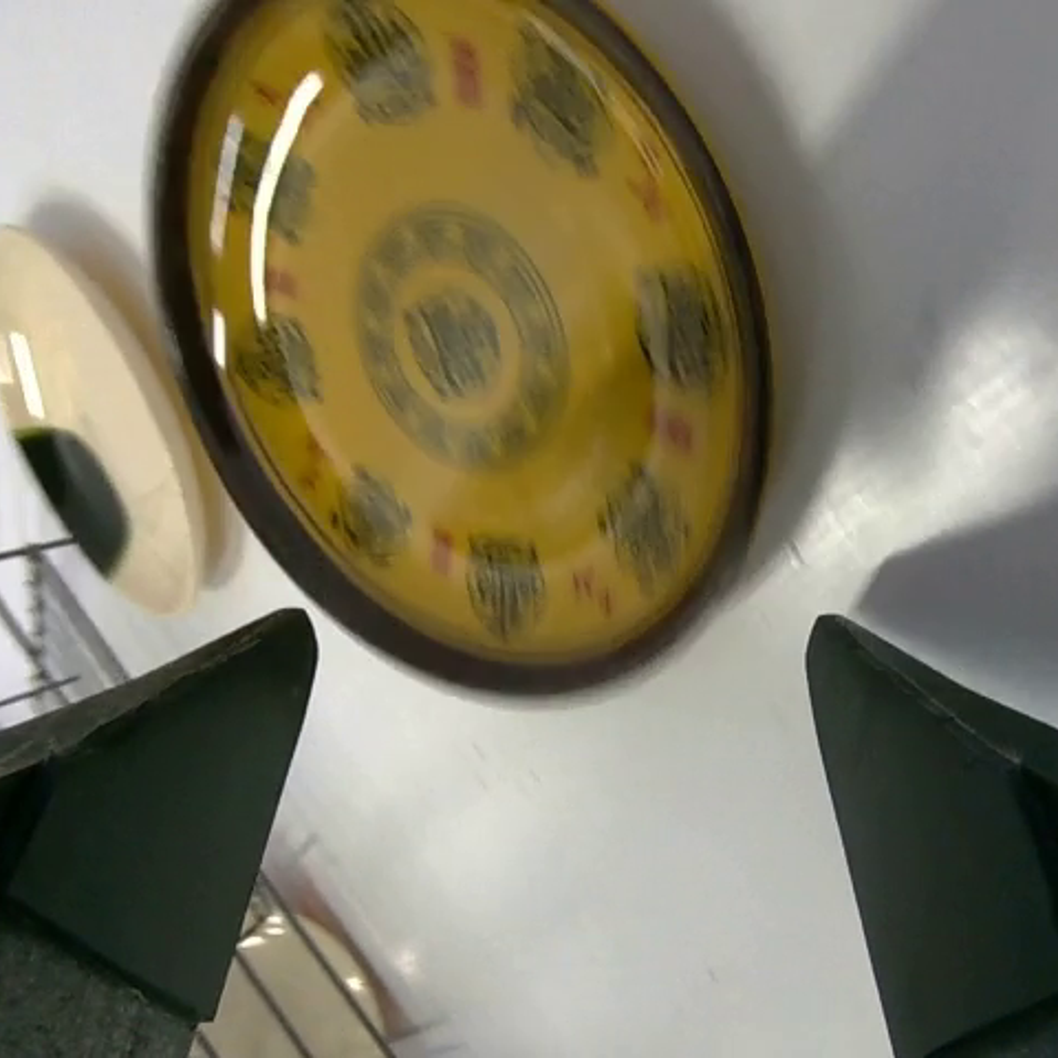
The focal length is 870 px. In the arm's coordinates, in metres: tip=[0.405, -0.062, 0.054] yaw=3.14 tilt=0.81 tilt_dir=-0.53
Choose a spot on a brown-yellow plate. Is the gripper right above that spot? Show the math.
Brown-yellow plate: at (461, 296)
Going straight down, the gripper lands at: (653, 574)
Error right in the image ≈ -0.048 m
Error up in the image ≈ 0.045 m
Image right, in the arm's axes = (cos(yaw), sin(yaw)) = (cos(3.14), sin(3.14)) = (-1.000, 0.002)
Image up, in the arm's axes = (-sin(yaw), cos(yaw)) = (-0.002, -1.000)
Move = error right × image right + error up × image up = -0.048 × (-1.000, 0.002) + 0.045 × (-0.002, -1.000) = (0.048, -0.045) m
New position = tip + move = (0.405, -0.062) + (0.048, -0.045) = (0.453, -0.107) m
Length of the move = √(0.048² + (-0.045)²) = 0.066 m
Lined up (within 0.02 m)? 0.066 ≥ 0.02, so no
